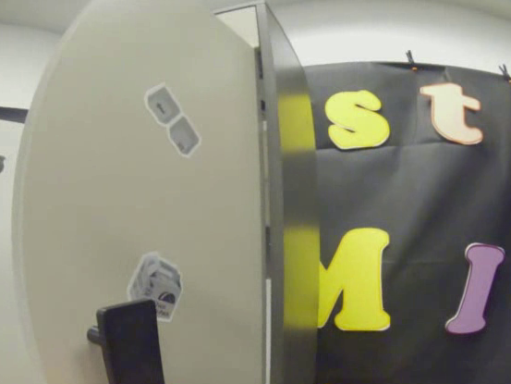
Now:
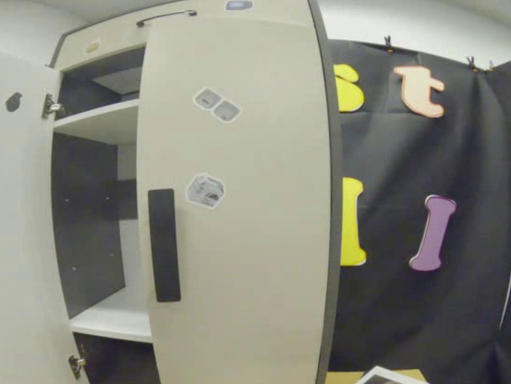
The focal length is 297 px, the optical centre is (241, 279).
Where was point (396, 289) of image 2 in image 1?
[428, 355]
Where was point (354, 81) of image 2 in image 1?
[376, 110]
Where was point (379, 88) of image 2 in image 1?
[406, 115]
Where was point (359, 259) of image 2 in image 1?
[383, 323]
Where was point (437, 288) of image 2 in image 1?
[479, 352]
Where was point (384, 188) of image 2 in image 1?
[416, 238]
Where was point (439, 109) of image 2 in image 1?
[476, 133]
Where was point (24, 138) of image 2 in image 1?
[10, 200]
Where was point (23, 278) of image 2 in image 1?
[10, 327]
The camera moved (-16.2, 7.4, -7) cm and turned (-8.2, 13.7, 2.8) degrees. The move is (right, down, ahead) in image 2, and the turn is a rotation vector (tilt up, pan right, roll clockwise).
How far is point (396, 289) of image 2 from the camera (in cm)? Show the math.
Match in image 1: (428, 355)
Lens distortion: too large to triangulate
Estimated depth ≈ 88.6 cm
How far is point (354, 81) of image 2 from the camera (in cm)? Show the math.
Match in image 1: (376, 110)
Lens distortion: too large to triangulate
Estimated depth ≈ 69.9 cm
